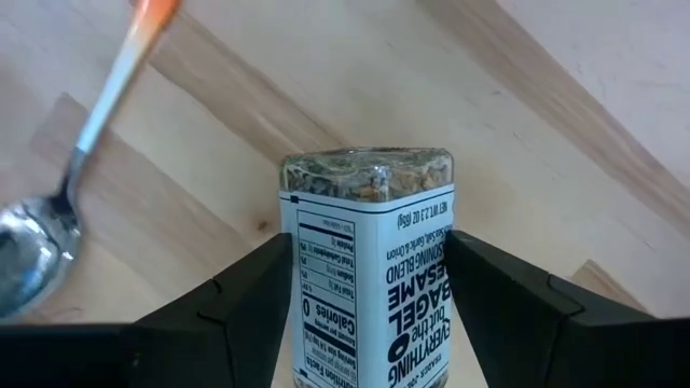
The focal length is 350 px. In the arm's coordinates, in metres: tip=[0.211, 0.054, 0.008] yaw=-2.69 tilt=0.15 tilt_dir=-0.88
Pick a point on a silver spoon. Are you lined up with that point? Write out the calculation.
Silver spoon: pixel (41, 230)
Going straight down, the gripper lands at: (377, 251)
Error right in the image ~ -0.122 m
Error up in the image ~ 0.000 m
Image right, in the arm's axes = (cos(yaw), sin(yaw)) = (cos(-2.69), sin(-2.69)) = (-0.900, -0.436)
Image up, in the arm's axes = (-sin(yaw), cos(yaw)) = (0.436, -0.900)
Move = error right * image right + error up * image up = -0.122 * (-0.900, -0.436) + 0.000 * (0.436, -0.900) = (0.110, 0.053) m
Target = tip + move = (0.211, 0.054) + (0.110, 0.053) = (0.321, 0.107) m
Length of the move = sqrt(0.110**2 + 0.053**2) = 0.122 m
Lined up (within 0.02 m)? 0.122 >= 0.02, so no
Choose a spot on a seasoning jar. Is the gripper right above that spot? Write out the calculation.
Seasoning jar: pixel (368, 195)
Going straight down, the gripper lands at: (377, 251)
Error right in the image ~ -0.003 m
Error up in the image ~ 0.023 m
Image right, in the arm's axes = (cos(yaw), sin(yaw)) = (cos(-2.69), sin(-2.69)) = (-0.900, -0.436)
Image up, in the arm's axes = (-sin(yaw), cos(yaw)) = (0.436, -0.900)
Move = error right * image right + error up * image up = -0.003 * (-0.900, -0.436) + 0.023 * (0.436, -0.900) = (0.013, -0.019) m
Target = tip + move = (0.211, 0.054) + (0.013, -0.019) = (0.224, 0.035) m
Length of the move = sqrt(0.013**2 + (-0.019)**2) = 0.023 m
Lined up (within 0.02 m)? 0.023 >= 0.02, so no
